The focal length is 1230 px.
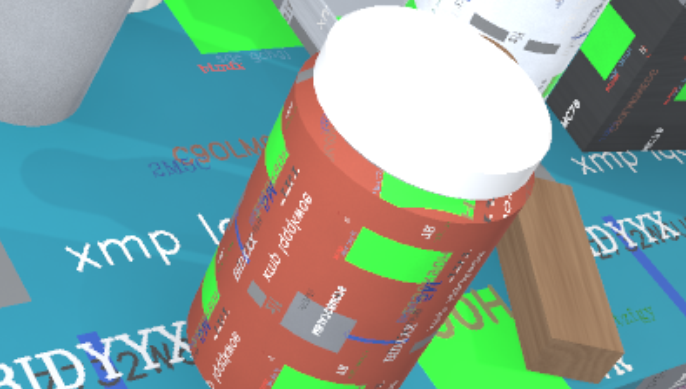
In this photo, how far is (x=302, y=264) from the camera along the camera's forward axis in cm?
39.0

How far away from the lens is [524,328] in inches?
20.83

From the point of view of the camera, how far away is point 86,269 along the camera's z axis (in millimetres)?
464

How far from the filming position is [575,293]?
533 mm

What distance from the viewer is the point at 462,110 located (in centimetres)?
37.7

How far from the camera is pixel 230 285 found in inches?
16.49

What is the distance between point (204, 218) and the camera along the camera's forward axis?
1.672 feet

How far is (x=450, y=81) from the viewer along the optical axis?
38.6 centimetres

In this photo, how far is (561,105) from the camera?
2.199ft
